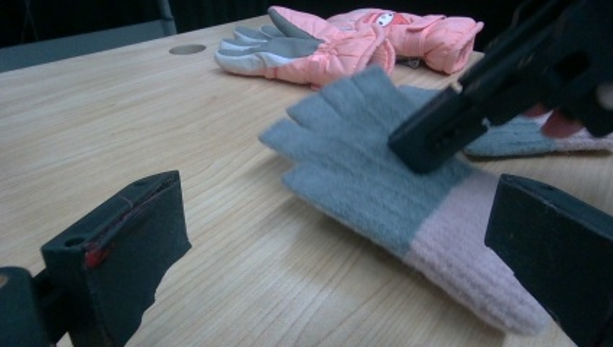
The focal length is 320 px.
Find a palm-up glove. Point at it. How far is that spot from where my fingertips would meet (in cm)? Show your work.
Where the fingertips would meet: pixel (333, 194), depth ≈ 11.4 cm
Palm-up glove: pixel (419, 213), depth ≈ 15.1 cm
Forward = object depth - fingertip depth = 15.1 - 11.4 = 3.7 cm
Right of the fingertips ≈ 4.5 cm
Down from the fingertips ≈ 1.2 cm
Total distance = sqrt(forward^2 + right^2 + down^2) = sqrt(3.7^2 + 4.5^2 + 1.2^2) = 5.9 cm
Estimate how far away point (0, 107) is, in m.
0.296
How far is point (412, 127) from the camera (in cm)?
14.9
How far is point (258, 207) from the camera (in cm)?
18.5
